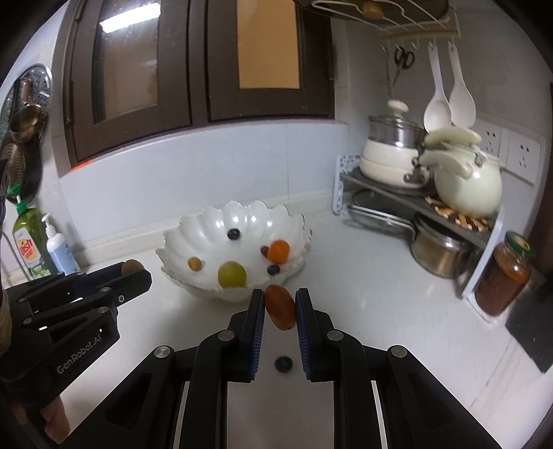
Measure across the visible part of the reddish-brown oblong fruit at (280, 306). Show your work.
Real size: about 2.9 cm
Edge pixels: (271, 285), (291, 329)
Apparent size = sqrt((291 - 271)^2 + (329 - 285)^2) = 48 px
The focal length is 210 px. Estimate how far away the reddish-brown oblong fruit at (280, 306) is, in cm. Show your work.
Depth = focal length * real size / apparent size = 210 * 2.9 / 48 = 12.7 cm
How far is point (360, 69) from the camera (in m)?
0.429
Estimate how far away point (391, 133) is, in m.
0.360
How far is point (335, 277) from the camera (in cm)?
37.5
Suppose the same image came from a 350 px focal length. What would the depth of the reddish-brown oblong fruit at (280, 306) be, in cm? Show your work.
Depth = focal length * real size / apparent size = 350 * 2.9 / 48 = 21.1 cm
